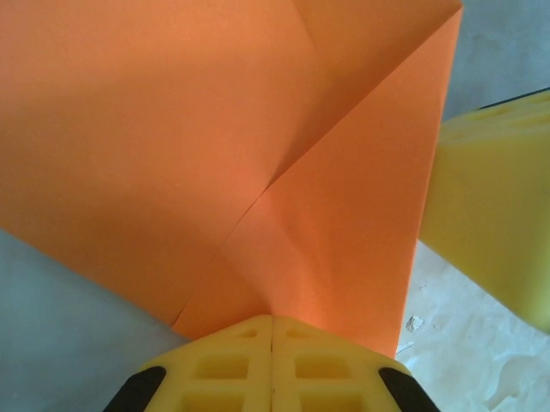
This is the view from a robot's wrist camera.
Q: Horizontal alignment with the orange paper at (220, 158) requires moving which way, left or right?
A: left
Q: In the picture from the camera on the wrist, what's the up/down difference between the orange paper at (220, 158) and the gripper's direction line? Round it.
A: 5 centimetres up
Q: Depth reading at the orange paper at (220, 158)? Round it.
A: 8 centimetres
